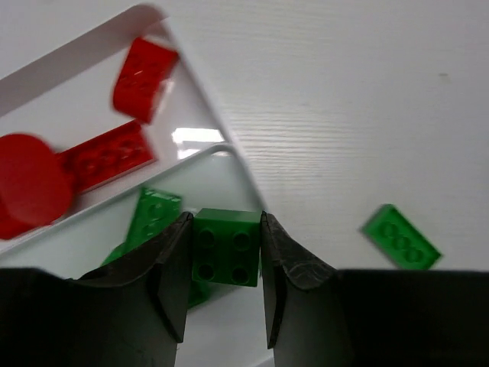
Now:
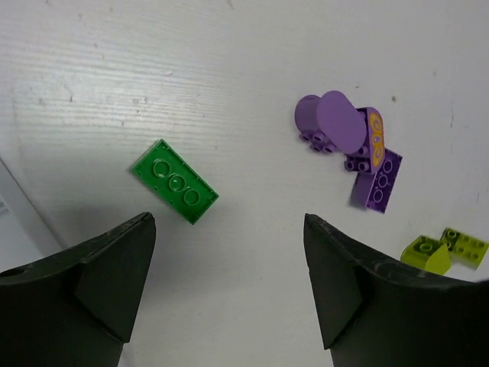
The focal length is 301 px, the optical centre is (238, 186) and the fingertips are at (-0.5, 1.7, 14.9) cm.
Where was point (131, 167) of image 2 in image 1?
[361, 227]
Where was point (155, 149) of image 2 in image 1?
[384, 212]
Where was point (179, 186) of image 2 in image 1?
[404, 245]
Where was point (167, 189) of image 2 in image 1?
[393, 247]
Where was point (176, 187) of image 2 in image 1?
[402, 246]
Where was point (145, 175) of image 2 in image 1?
[375, 235]
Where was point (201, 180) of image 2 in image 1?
[425, 240]
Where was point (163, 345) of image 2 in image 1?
out of view
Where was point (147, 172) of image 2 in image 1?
[376, 232]
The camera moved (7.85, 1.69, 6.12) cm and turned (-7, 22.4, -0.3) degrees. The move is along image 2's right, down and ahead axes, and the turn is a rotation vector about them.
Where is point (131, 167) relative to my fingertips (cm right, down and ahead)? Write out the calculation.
In image 1: (361, 227)
Lens distortion: small
Corrected for the turn = (361, 227) rotated by (7, -22.4, 0.3) degrees = (236, 188)
Shift in x = 236 − 131 = 105 px
Pixels from centre = 236 − 238 = -2 px
Depth = (focal length × move right − pixels from centre × move ahead) / shift = (301 × 7.85 − (-2) × 6.12) / 105 = (2362.85 − (-12.24)) / 105 = 2375.09 / 105 = 22.6 cm
Right of the camera = (x − centre x) × depth / focal length = (131 − 238) × 22.6 / 301 = -8.0 cm
Down from the camera = (y − centre y) × depth / focal length = (167 − 186) × 22.6 / 301 = -1.4 cm
Offset = (right, down, depth) − fingertips = (-8.0, -1.4, 22.6) − (-0.5, 1.7, 14.9) = (-7.5, -3.1, 7.7) cm
Between the fingers? no
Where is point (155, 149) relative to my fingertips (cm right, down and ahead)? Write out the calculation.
In image 1: (384, 212)
Lens distortion: small
Corrected for the turn = (384, 212) rotated by (7, -22.4, 0.3) degrees = (256, 174)
Shift in x = 256 − 155 = 101 px
Pixels from centre = 256 − 238 = 18 px
Depth = (focal length × move right − pixels from centre × move ahead) / shift = (301 × 7.85 − 18 × 6.12) / 101 = (2362.85 − 110.16) / 101 = 2252.69 / 101 = 22.3 cm
Right of the camera = (x − centre x) × depth / focal length = (155 − 238) × 22.3 / 301 = -6.1 cm
Down from the camera = (y − centre y) × depth / focal length = (149 − 186) × 22.3 / 301 = -2.7 cm
Offset = (right, down, depth) − fingertips = (-6.1, -2.7, 22.3) − (-0.5, 1.7, 14.9) = (-5.6, -4.4, 7.4) cm
Between the fingers? no
